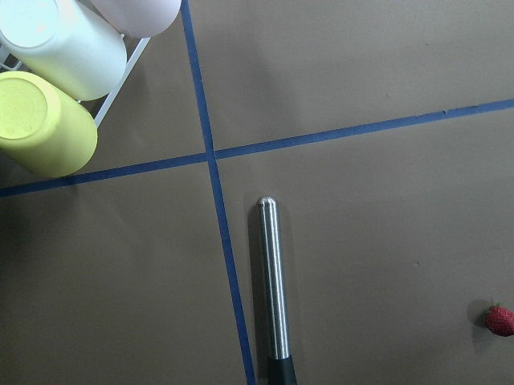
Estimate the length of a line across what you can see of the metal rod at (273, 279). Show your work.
Real size ≈ 17.3 cm
Endpoints: (266, 196), (280, 358)
Size in the image = √((280 − 266)² + (358 − 196)²) = 163 px
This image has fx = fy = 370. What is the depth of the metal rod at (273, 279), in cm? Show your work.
Depth = focal length × real size ÷ size in the image = 370 × 17.3 ÷ 163 = 39.3 cm
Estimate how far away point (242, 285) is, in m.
0.416
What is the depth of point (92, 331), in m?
0.414
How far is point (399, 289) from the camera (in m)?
0.416
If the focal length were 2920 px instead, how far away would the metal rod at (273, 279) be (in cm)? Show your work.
Depth = focal length × real size ÷ size in the image = 2920 × 17.3 ÷ 163 = 309.9 cm
